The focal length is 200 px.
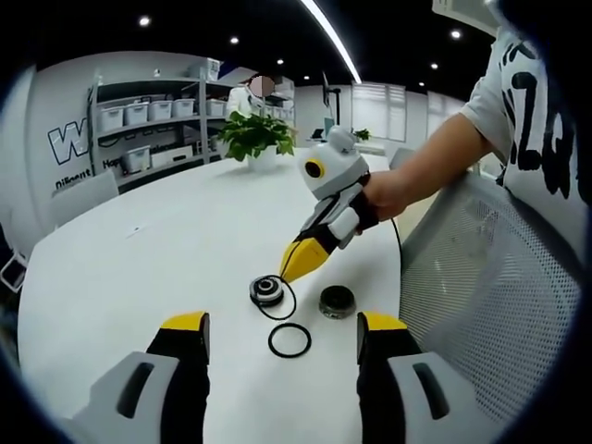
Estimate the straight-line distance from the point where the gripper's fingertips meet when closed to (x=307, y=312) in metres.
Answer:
0.113

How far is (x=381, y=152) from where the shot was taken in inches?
119.67

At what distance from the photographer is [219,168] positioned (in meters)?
1.052

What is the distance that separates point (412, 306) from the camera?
223 mm

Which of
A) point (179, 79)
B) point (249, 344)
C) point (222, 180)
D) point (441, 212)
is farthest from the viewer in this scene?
point (179, 79)

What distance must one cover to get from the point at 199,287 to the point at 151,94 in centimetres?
289.5

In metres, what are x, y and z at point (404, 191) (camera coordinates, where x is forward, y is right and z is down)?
(0.231, 0.156, -0.045)

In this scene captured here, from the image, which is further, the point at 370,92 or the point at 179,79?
the point at 370,92

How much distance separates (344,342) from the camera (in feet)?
0.582

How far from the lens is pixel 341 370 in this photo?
14.8 centimetres

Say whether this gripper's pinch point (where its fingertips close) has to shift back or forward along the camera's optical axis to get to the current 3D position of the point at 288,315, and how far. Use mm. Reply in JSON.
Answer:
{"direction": "forward", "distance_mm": 90}

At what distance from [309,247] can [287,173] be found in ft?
2.364

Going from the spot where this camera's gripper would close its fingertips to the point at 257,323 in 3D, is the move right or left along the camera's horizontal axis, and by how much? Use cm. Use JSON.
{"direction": "left", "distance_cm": 4.1}

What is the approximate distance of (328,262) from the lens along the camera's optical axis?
11.97 inches

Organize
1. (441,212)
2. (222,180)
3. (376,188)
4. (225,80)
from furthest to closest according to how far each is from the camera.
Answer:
(225,80) → (222,180) → (441,212) → (376,188)

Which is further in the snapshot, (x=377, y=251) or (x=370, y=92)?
(x=370, y=92)

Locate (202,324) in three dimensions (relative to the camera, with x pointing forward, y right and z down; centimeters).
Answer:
(8.8, -4.7, 5.3)

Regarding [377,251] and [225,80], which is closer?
[377,251]

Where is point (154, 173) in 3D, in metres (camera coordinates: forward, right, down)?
(2.104, -1.827, -0.697)

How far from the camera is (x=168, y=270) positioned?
275 mm

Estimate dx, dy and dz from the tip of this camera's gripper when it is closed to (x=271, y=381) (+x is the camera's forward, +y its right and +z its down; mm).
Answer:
(24, -21, 88)

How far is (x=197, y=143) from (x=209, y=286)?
111.65 inches

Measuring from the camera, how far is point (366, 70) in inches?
142.51

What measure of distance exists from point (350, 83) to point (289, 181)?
5.581 m

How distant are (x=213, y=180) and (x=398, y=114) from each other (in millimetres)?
5417

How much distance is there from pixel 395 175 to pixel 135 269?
45.2 centimetres

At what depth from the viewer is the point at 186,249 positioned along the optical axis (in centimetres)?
33.2
